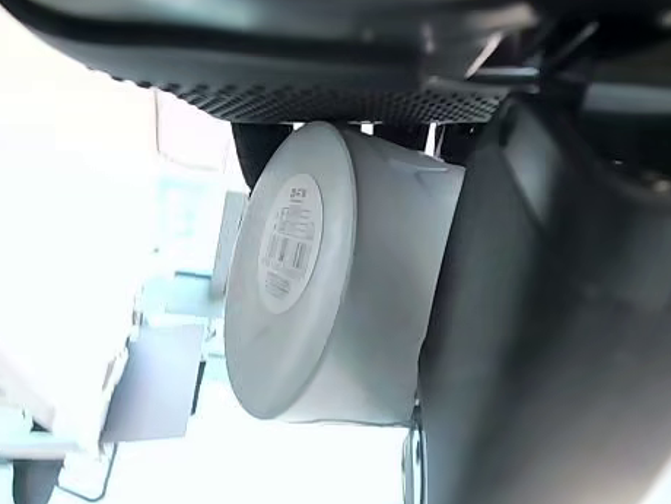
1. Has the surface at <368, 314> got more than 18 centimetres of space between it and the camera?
no
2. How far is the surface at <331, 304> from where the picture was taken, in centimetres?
7.8 centimetres
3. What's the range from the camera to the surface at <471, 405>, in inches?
2.2 inches
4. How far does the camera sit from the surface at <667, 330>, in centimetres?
4.2 centimetres
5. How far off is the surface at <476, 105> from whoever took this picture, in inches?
2.9 inches
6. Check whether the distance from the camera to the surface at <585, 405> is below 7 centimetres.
yes
